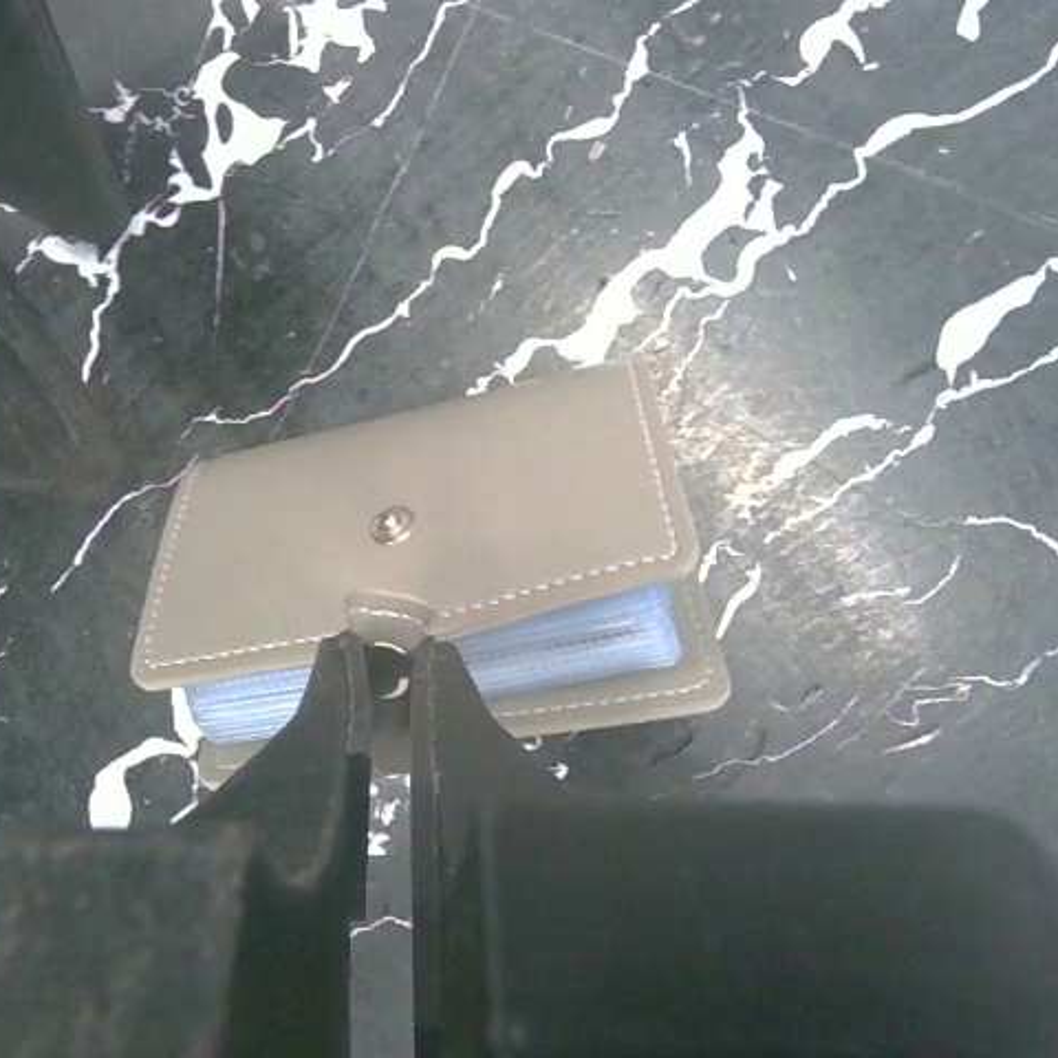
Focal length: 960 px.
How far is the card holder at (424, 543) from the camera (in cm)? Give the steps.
Real size: about 10.3 cm
Edges: (130, 655), (696, 528)
Apparent size = sqrt((696 - 130)^2 + (655 - 528)^2) = 580 px
Depth = focal length * real size / apparent size = 960 * 10.3 / 580 = 17.0 cm
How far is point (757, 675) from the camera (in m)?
0.212
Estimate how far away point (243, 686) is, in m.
0.176
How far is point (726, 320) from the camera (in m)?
0.210
